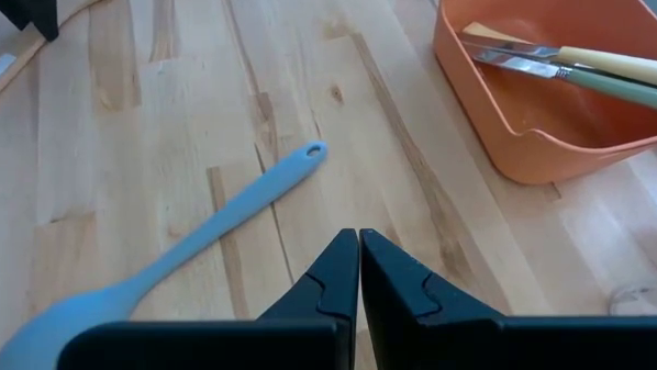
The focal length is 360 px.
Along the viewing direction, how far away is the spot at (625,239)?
0.280 m
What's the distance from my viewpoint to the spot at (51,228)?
0.271 m
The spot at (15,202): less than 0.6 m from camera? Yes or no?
yes
